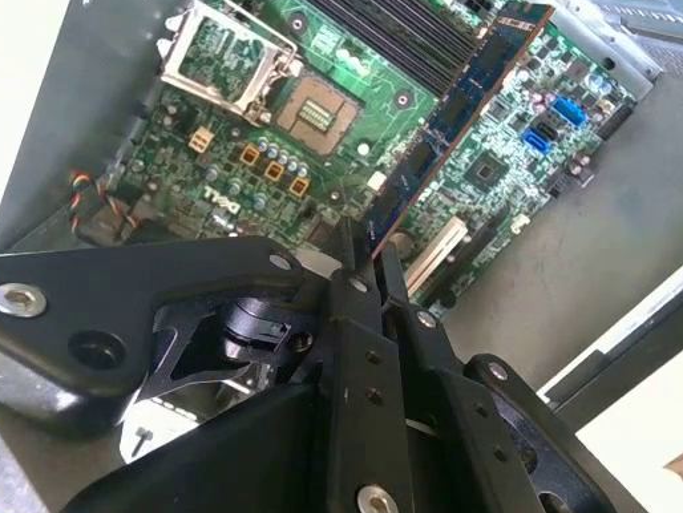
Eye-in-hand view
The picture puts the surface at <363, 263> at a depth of 140 mm.
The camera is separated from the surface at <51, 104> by 202 mm.
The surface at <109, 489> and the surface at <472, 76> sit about 136 mm from each other.
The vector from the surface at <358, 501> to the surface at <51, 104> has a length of 200 mm.
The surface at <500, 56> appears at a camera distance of 142 mm.
